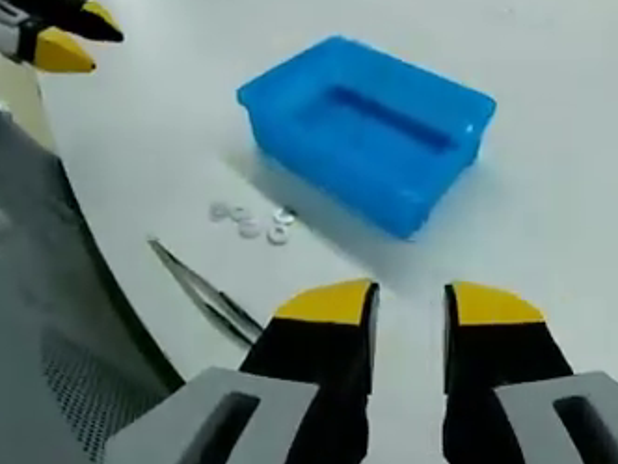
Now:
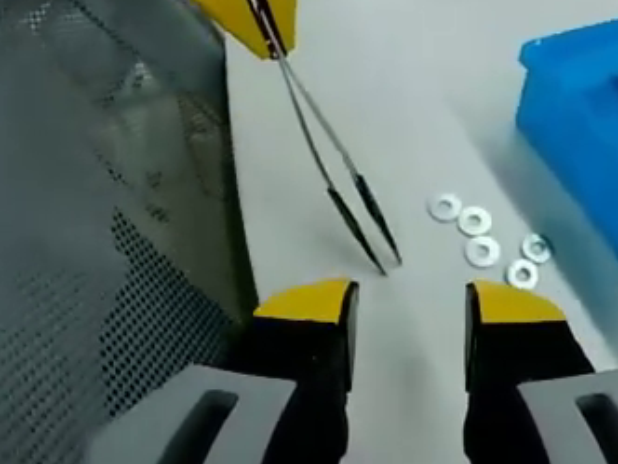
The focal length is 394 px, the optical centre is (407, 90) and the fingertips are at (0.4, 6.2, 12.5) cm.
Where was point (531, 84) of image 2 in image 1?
[253, 116]
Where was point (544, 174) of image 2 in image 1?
[282, 170]
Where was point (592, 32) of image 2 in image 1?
[292, 64]
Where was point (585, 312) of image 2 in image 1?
[342, 250]
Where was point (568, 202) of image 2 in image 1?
[303, 182]
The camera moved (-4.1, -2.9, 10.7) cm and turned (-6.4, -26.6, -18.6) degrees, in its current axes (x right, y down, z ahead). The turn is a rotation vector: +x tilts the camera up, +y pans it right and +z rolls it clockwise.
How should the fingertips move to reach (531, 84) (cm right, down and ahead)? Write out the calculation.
Match in image 1: (253, 116)
Lens distortion: too large to triangulate
Estimated depth ≈ 20.3 cm
Right of the camera ≈ 6.6 cm
Down from the camera ≈ -0.3 cm
Offset = (right, down, depth) - fingertips = (6.6, -0.3, 20.3) - (0.4, 6.2, 12.5) = (6.2, -6.5, 7.8) cm
If I closed now, would that point be between the fingertips? no
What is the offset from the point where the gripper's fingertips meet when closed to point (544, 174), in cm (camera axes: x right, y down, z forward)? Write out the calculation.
Match in image 1: (282, 170)
Lens distortion: too large to triangulate
Estimated depth ≈ 20.4 cm
Right of the camera ≈ 7.5 cm
Down from the camera ≈ 4.6 cm
Offset = (right, down, depth) - fingertips = (7.5, 4.6, 20.4) - (0.4, 6.2, 12.5) = (7.1, -1.6, 7.9) cm
If I closed now, would that point be between the fingertips? no
